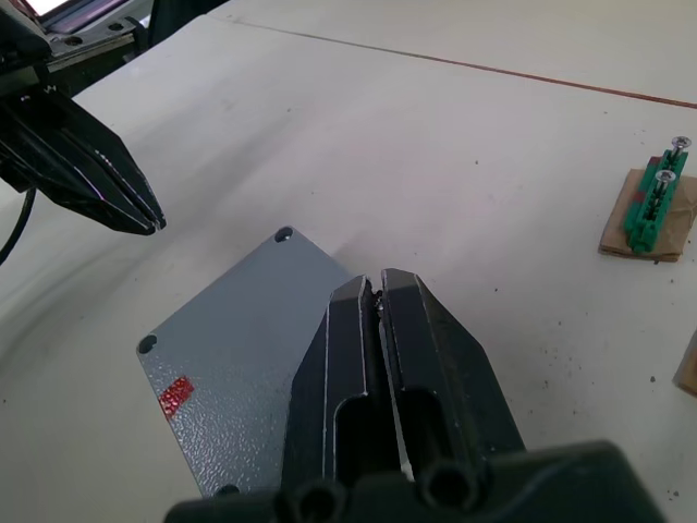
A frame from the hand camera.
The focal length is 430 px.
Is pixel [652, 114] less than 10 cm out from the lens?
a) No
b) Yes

a)

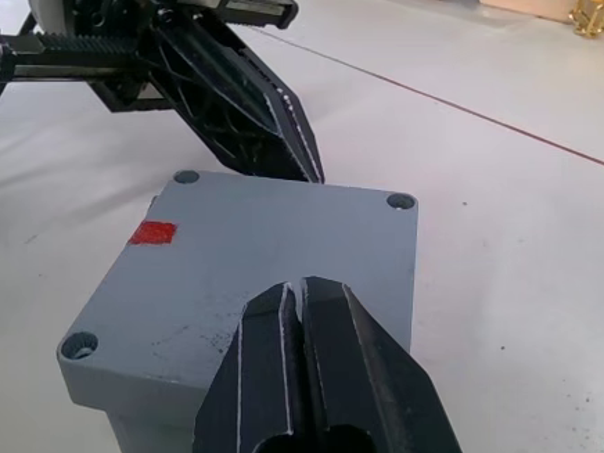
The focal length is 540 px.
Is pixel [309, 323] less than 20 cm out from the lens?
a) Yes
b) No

a)

